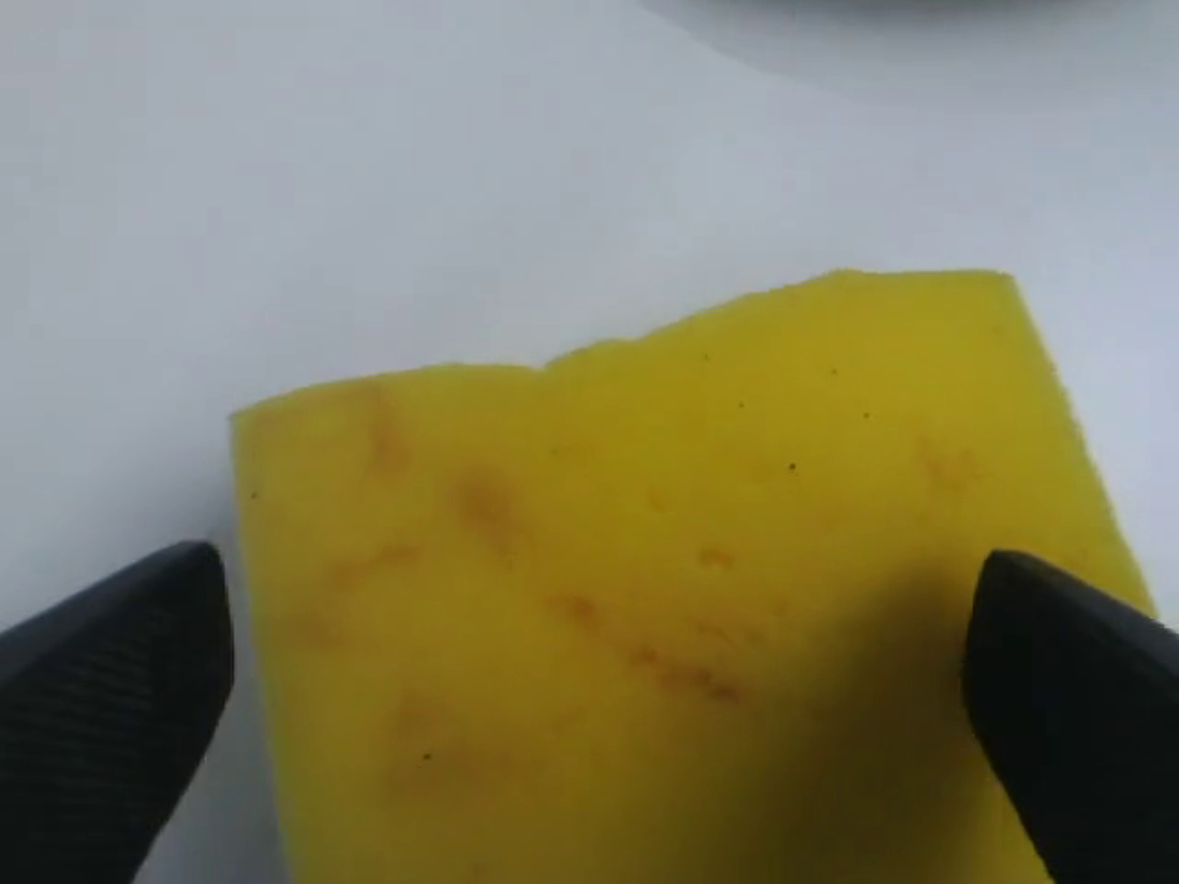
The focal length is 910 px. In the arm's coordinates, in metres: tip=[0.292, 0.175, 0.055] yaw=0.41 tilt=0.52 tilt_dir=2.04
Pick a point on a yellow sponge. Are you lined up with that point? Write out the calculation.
Yellow sponge: at (647, 551)
Spot straight below the gripper: (599, 656)
Gap right in the image ≈ 0.007 m
Gap up in the image ≈ 0.014 m
Image right, in the arm's axes = (cos(yaw), sin(yaw)) = (cos(0.41), sin(0.41)) = (0.917, 0.399)
Image up, in the arm's axes = (-sin(yaw), cos(yaw)) = (-0.399, 0.917)
Move = gap right · image right + gap up · image up = 0.007 · (0.917, 0.399) + 0.014 · (-0.399, 0.917) = (0.001, 0.016) m
Target = tip + move = (0.292, 0.175) + (0.001, 0.016) = (0.293, 0.191) m
Length of the move = √(0.001² + 0.016²) = 0.016 m
Lined up (within 0.02 m)? 0.016 < 0.02, so yes
